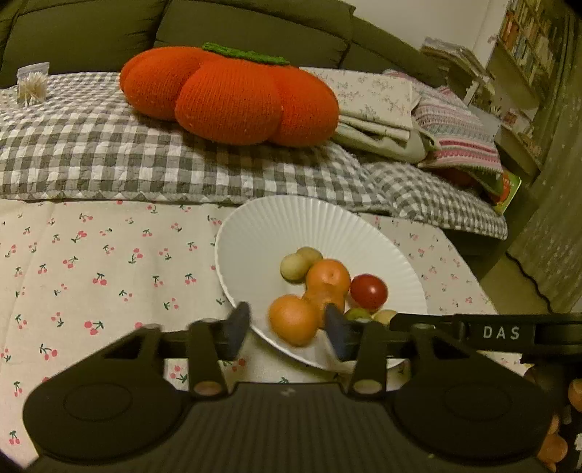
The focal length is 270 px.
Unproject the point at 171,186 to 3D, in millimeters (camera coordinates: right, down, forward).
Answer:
(-131, -66, 281)

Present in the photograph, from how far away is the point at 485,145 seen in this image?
0.556 m

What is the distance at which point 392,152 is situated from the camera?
21.14 inches

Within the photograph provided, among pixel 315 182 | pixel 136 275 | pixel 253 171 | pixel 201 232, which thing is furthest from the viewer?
pixel 315 182

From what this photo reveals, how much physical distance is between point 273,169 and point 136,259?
0.208m

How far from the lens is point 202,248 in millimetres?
258

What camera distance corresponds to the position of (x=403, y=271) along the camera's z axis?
28.2cm

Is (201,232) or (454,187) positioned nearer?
(201,232)

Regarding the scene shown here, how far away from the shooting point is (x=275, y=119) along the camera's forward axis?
11.94 inches

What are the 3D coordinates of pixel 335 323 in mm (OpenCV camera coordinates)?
(21, 35, 117)

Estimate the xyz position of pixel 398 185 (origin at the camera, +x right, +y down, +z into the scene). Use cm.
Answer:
(21.7, -11.7, 49.2)

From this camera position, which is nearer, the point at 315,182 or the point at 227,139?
the point at 227,139

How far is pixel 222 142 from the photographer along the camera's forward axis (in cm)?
30.1

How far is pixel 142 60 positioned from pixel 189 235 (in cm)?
25.2

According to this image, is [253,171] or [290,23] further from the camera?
[290,23]

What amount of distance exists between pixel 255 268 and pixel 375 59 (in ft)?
3.007

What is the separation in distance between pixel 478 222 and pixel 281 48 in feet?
2.381

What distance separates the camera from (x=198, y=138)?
1.033 ft

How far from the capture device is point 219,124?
27.6cm

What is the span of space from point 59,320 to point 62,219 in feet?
0.414

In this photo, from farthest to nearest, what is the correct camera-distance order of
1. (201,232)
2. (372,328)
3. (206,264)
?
(201,232)
(206,264)
(372,328)

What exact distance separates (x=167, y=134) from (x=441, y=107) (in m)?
0.655

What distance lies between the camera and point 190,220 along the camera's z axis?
0.920ft
